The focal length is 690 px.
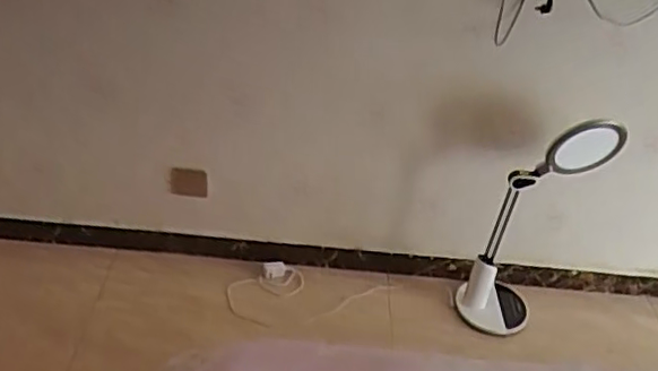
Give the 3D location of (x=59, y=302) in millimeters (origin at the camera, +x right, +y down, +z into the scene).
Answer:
(-670, 291, 1722)

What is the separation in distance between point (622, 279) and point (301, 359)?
1180mm

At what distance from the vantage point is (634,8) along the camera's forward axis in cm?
147.0

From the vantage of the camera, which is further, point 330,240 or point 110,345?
point 330,240

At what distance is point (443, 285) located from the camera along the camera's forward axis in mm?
1947

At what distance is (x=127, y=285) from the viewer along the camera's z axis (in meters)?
1.881

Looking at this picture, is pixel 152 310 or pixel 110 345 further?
pixel 152 310

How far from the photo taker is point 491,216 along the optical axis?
5.891 ft

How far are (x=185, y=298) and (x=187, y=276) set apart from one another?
58 mm

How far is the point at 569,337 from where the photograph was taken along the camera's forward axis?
185.6 centimetres

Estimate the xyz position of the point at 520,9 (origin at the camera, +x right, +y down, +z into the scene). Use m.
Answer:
(0.373, -0.342, 1.349)

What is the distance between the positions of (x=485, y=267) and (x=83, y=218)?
1083 millimetres

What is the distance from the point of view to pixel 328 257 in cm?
194.5

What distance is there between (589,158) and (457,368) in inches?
27.06

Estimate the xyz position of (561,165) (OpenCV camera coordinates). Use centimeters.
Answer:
(53.6, -4.6, 159.7)

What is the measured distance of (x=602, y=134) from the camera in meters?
1.512

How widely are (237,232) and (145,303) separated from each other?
1.031 ft

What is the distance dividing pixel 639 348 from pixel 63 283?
154.9 centimetres

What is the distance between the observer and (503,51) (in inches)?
58.57

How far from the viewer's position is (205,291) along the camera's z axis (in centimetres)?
190.1
